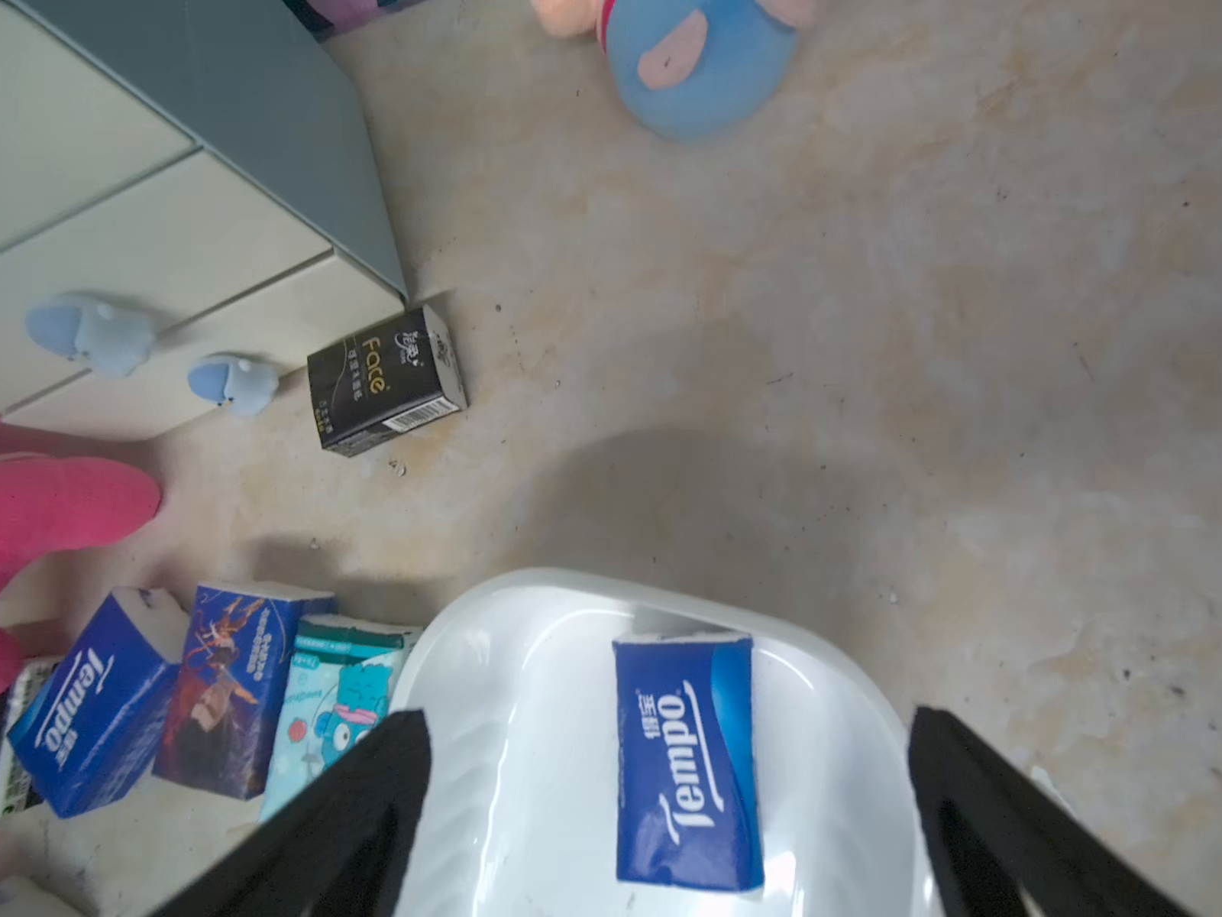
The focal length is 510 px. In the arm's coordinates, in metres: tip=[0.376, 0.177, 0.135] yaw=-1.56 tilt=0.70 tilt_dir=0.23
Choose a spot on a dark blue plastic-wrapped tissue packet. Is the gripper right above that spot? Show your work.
Dark blue plastic-wrapped tissue packet: at (684, 679)
Going straight down, the gripper lands at: (696, 664)
Offset right in the picture ≈ -0.004 m
Offset up in the picture ≈ -0.005 m
Picture right, in the arm's axes = (cos(yaw), sin(yaw)) = (cos(-1.56), sin(-1.56)) = (0.011, -1.000)
Picture up, in the arm's axes = (-sin(yaw), cos(yaw)) = (1.000, 0.011)
Move = offset right × picture right + offset up × picture up = -0.004 × (0.011, -1.000) + (-0.005) × (1.000, 0.011) = (-0.005, 0.004) m
Target = tip + move = (0.376, 0.177) + (-0.005, 0.004) = (0.371, 0.181) m
Length of the move = √((-0.005)² + 0.004²) = 0.006 m
Lined up (within 0.02 m)? 0.006 < 0.02, so yes
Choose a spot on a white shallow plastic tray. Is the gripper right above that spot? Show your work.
White shallow plastic tray: at (511, 666)
Going straight down, the gripper lands at: (696, 664)
Offset right in the picture ≈ -0.080 m
Offset up in the picture ≈ -0.007 m
Picture right, in the arm's axes = (cos(yaw), sin(yaw)) = (cos(-1.56), sin(-1.56)) = (0.011, -1.000)
Picture up, in the arm's axes = (-sin(yaw), cos(yaw)) = (1.000, 0.011)
Move = offset right × picture right + offset up × picture up = -0.080 × (0.011, -1.000) + (-0.007) × (1.000, 0.011) = (-0.008, 0.080) m
Target = tip + move = (0.376, 0.177) + (-0.008, 0.080) = (0.368, 0.257) m
Length of the move = √((-0.008)² + 0.080²) = 0.080 m
Lined up (within 0.02 m)? 0.080 ≥ 0.02, so no
